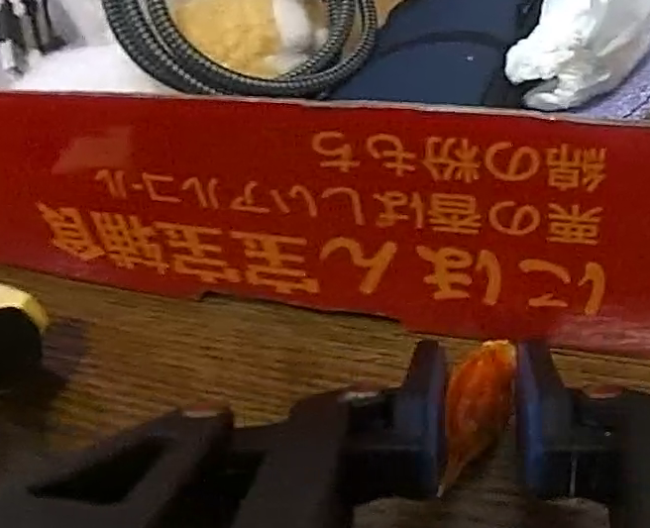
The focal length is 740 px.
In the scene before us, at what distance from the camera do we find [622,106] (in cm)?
16.9

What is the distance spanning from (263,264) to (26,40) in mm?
145

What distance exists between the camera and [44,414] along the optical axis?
0.19 metres

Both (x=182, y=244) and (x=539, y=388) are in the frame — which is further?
(x=182, y=244)

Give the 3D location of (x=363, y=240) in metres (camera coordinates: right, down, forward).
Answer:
(0.009, -0.005, 0.169)

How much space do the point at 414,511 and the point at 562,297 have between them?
59 mm

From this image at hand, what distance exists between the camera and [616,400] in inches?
3.66

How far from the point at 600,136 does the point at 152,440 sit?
0.09 metres

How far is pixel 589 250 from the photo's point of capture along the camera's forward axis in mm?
149

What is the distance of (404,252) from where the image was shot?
16.7 centimetres

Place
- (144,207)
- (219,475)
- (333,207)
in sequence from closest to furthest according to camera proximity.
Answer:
(219,475) → (333,207) → (144,207)

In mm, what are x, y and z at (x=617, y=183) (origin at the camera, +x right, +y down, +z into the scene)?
(57, -15, 135)

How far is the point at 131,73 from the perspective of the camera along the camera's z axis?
223 mm

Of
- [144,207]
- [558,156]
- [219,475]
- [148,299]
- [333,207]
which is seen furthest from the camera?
[148,299]

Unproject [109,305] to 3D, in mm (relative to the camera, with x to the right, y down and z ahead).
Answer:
(-66, 13, 219)

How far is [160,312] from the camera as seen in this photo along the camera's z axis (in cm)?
21.3

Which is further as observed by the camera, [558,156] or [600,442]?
[558,156]

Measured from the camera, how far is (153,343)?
20.5 centimetres

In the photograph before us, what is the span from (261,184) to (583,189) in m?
0.07

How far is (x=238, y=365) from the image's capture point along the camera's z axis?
0.19 m

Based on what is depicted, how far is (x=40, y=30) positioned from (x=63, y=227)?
95mm

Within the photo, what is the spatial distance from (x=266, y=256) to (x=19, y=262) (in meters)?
0.10

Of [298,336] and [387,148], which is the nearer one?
[387,148]
